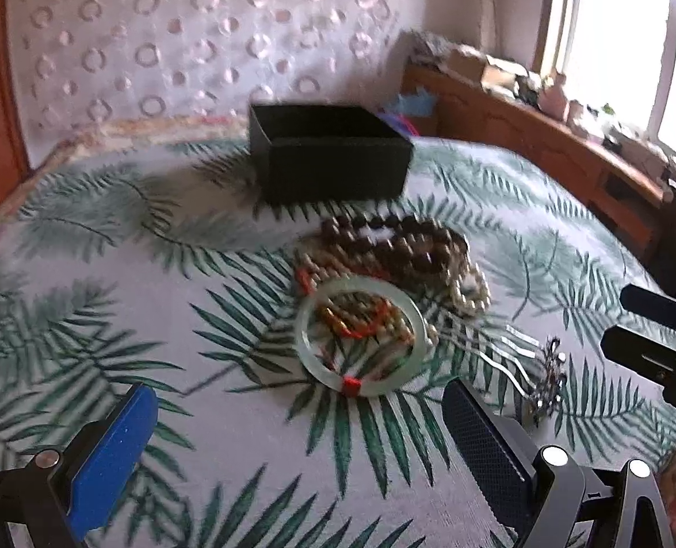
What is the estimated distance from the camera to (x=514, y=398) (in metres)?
0.17

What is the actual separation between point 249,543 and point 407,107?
199.8 centimetres

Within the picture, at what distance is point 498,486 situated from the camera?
70 mm

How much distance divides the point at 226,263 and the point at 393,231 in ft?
0.43

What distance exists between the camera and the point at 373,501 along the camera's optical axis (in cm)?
12.7

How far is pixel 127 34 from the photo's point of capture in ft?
4.40

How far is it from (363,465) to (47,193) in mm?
378

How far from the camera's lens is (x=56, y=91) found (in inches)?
52.80

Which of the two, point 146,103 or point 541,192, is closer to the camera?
point 541,192

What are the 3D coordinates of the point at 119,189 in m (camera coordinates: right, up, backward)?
(-0.206, 0.084, -0.285)

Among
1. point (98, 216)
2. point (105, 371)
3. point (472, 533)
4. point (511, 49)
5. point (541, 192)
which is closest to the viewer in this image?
point (472, 533)

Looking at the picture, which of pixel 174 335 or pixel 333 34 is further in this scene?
pixel 333 34

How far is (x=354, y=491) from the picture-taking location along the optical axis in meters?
0.13

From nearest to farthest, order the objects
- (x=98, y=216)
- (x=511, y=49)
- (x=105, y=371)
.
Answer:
1. (x=105, y=371)
2. (x=98, y=216)
3. (x=511, y=49)

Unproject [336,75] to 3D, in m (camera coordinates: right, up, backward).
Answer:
(0.020, 1.222, -1.937)

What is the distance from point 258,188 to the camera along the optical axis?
1.006 ft

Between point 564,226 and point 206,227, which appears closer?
point 206,227

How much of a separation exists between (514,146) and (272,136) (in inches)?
57.22

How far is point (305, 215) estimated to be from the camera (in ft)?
0.92

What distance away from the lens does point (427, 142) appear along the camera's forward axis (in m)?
0.47

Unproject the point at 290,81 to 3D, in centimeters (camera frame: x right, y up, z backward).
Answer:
(-25.8, 116.7, -189.8)

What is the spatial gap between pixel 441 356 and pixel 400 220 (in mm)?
106

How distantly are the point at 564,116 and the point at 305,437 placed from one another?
1818 millimetres
